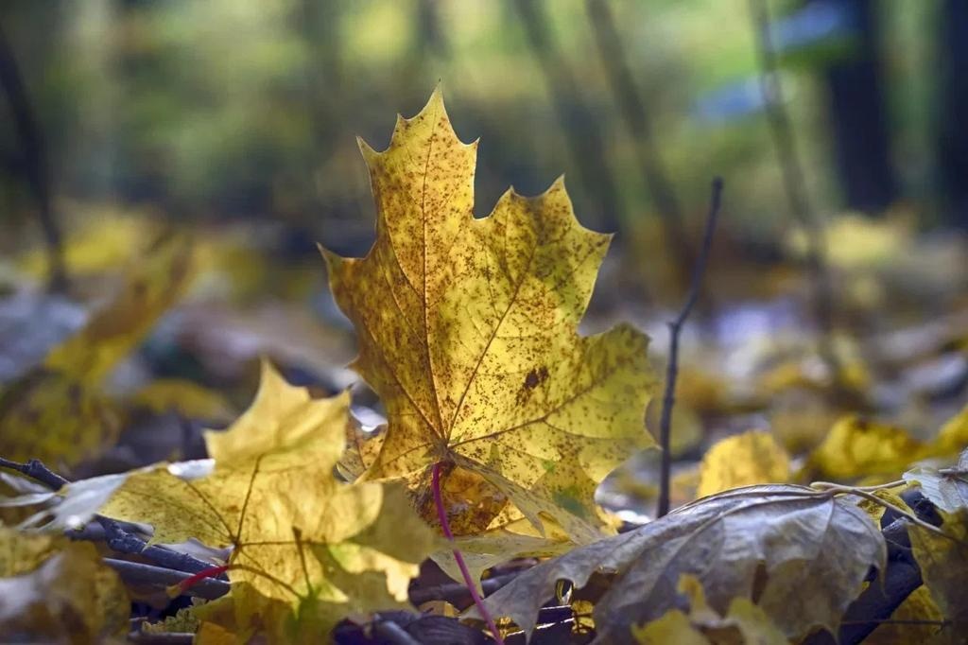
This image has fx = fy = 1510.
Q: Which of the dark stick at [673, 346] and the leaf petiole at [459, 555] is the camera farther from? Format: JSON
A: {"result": "dark stick"}
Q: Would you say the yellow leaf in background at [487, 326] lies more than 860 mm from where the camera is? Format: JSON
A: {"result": false}
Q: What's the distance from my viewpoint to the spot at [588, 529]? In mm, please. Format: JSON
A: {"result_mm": 414}
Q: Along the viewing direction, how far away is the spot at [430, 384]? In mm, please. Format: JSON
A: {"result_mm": 426}
